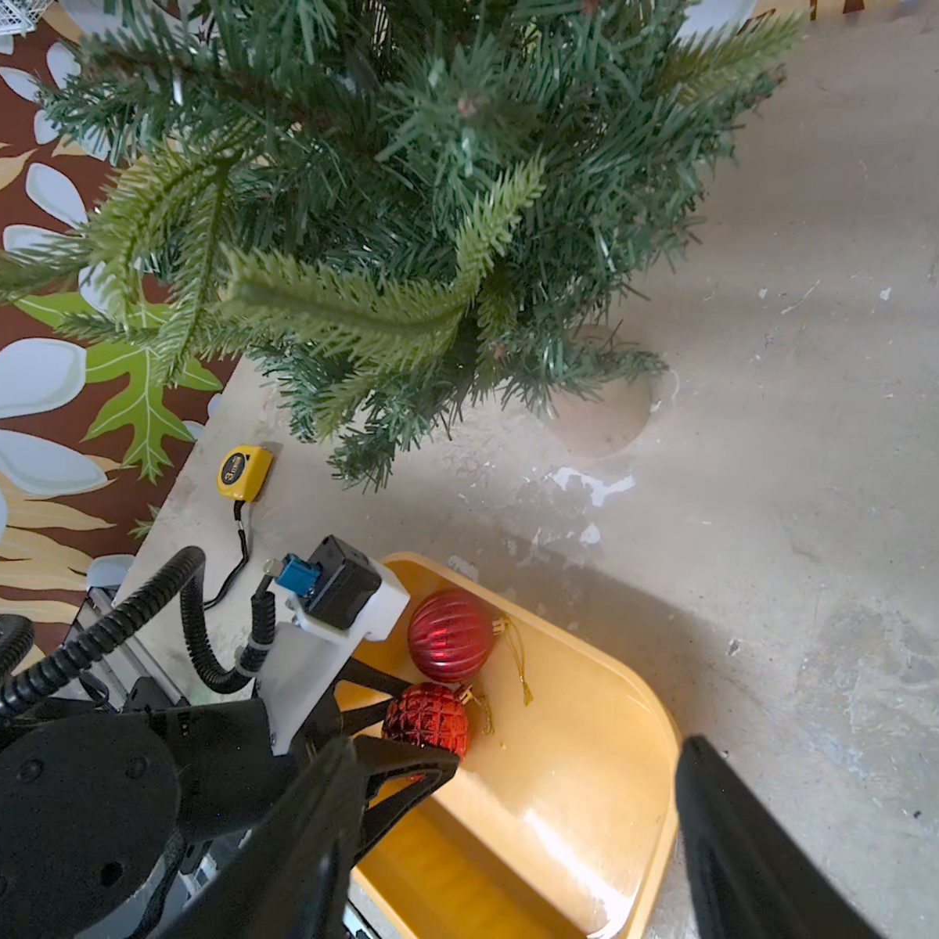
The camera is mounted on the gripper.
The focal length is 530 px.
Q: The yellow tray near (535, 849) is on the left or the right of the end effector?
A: Right for the yellow tray near (535, 849).
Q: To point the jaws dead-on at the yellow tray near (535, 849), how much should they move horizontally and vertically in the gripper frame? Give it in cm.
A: The gripper should go 1.1 cm right and 24.4 cm down.
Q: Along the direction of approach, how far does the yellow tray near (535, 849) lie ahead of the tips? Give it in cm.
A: Something like 12.5 cm.
